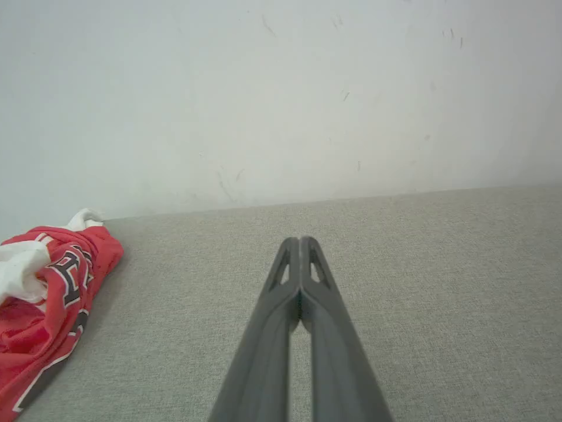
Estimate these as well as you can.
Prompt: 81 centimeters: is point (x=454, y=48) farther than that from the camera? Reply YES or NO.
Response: NO

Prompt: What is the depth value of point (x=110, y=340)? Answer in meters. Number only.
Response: 0.264

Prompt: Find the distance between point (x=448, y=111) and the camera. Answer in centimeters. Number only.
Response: 47.8

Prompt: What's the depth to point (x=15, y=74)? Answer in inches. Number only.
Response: 18.0

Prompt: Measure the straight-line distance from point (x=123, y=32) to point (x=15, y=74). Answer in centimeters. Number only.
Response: 19.1

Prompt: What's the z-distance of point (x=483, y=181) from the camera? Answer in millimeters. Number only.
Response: 559

